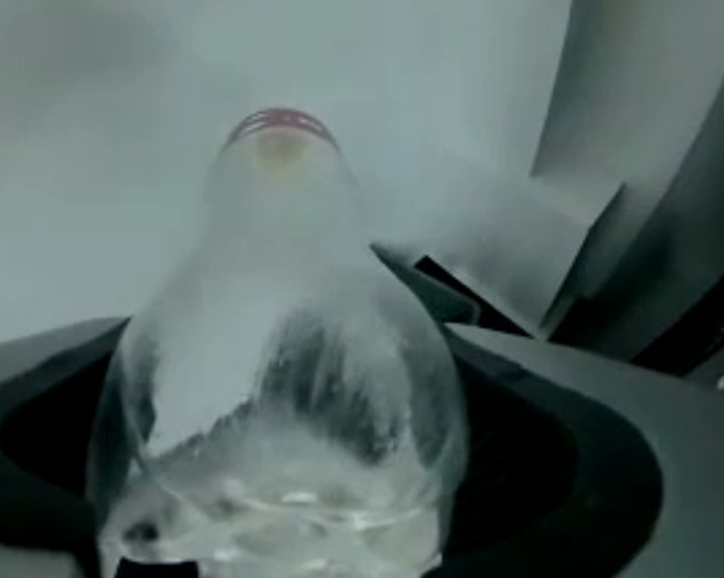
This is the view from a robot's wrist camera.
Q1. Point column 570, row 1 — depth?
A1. 0.324 m.

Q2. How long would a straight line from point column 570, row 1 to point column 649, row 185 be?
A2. It's about 0.284 m.

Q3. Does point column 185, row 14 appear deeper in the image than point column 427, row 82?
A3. No.

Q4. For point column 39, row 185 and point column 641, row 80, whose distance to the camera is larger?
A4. The more distant is point column 641, row 80.

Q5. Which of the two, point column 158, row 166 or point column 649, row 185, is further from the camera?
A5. Point column 649, row 185 is further.

